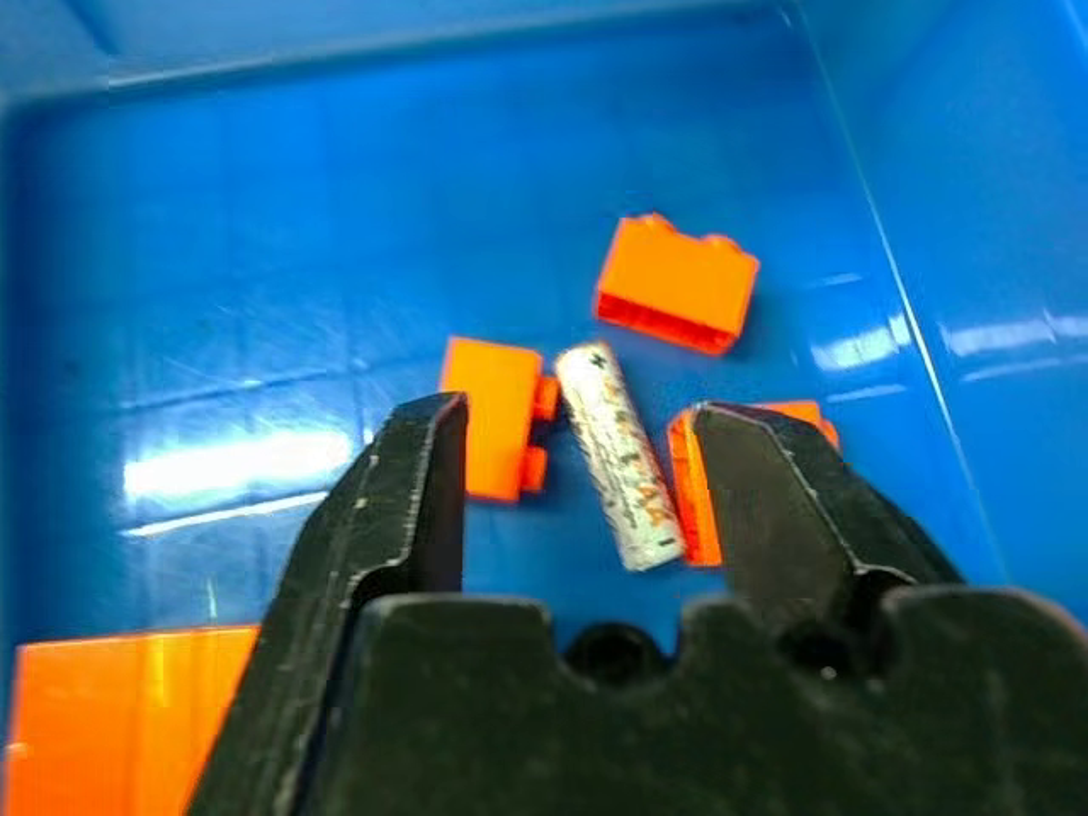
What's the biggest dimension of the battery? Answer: Somewhere around 4.6cm.
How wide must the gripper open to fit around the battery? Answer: Around 1.3cm across.
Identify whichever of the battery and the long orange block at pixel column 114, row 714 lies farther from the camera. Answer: The battery is more distant.
